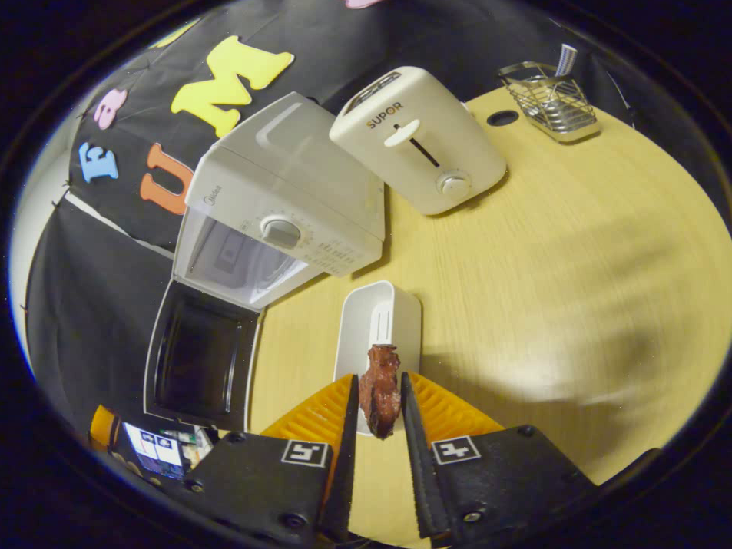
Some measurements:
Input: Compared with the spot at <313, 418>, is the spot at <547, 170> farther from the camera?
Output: Yes.
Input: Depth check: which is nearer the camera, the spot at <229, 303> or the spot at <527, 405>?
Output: the spot at <527, 405>
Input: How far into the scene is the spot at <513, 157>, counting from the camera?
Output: 22.7 cm or so.
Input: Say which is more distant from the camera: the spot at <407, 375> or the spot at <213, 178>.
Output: My answer is the spot at <213, 178>.
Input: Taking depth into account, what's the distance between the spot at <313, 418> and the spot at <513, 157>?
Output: About 34.0 cm apart.
